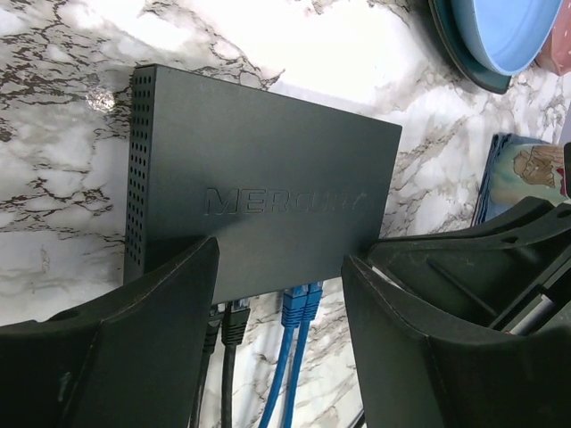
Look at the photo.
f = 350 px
[request] Give me the range from the camera to point (451, 78). Tell me briefly.
[reply] Estimated at 297 mm.
[request] For this image, determine the depth of point (29, 306). Tell me briefly.
[reply] Roughly 136 mm.
[request] Would point (462, 25) be farther from the viewpoint than point (127, 27)? Reply YES or NO.
[reply] YES.
[request] Of point (103, 252) and point (464, 213), which has the smaller depth? Tell me briefly.
[reply] Point (103, 252) is the nearer one.
[request] How far is point (353, 64) from where the picture was taken? Tell me briefly.
[reply] Point (353, 64) sits about 216 mm away.
[request] Roughly how far is point (127, 27) from point (451, 78) in the actual scene? Tell me briefly.
[reply] The distance is about 265 mm.
